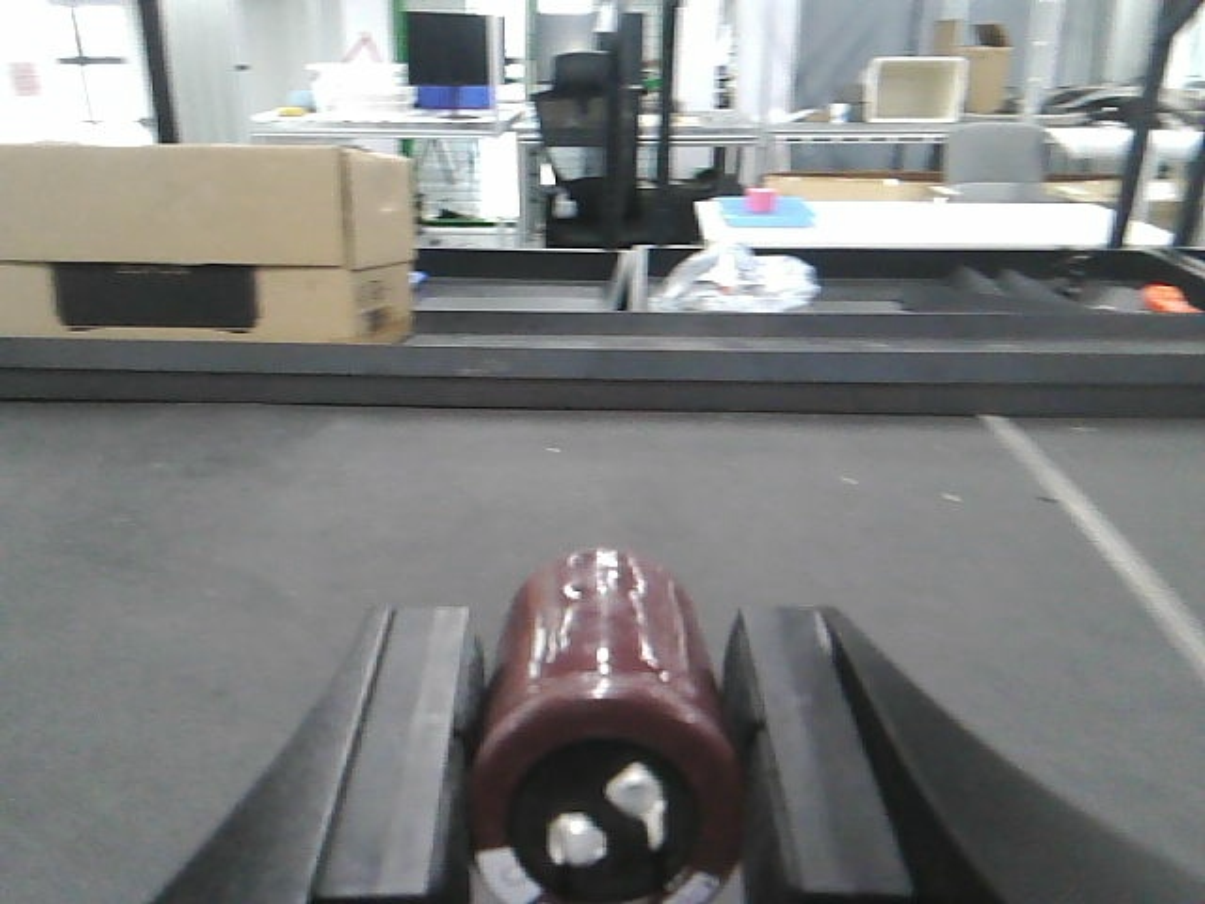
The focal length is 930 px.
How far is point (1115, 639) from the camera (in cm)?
66.8
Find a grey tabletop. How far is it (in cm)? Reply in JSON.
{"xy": [226, 564], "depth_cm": 76.7}
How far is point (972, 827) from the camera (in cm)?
7.0
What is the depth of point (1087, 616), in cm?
69.4
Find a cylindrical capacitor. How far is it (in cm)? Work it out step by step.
Position in the image: (603, 726)
Opposite edges: (482, 726), (727, 726)
Size in pixels = 727 − 482 = 245 px
Physical size ≈ 2.4 cm
Depth = focal length × physical size ÷ size in pixels = 930 × 2.4 ÷ 245 = 9.1 cm
